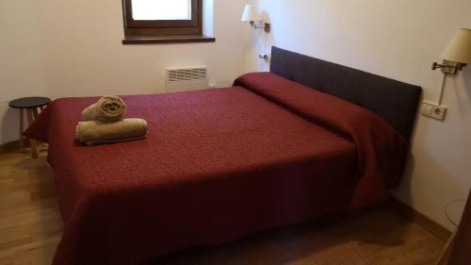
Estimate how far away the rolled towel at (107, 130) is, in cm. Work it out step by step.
Endpoints: (75, 134), (147, 127)
True size ≈ 38.0 cm
Size in the image = √((147 − 75)² + (134 − 127)²) = 72 px
Focal length ≈ 360 px
Depth = focal length × true size ÷ size in the image = 360 × 38.0 ÷ 72 = 190.0 cm
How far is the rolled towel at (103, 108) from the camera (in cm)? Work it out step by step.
Endpoints: (81, 111), (126, 111)
True size ≈ 23.4 cm
Size in the image = 126 − 81 = 45 px
Depth = focal length × true size ÷ size in the image = 360 × 23.4 ÷ 45 = 187.2 cm
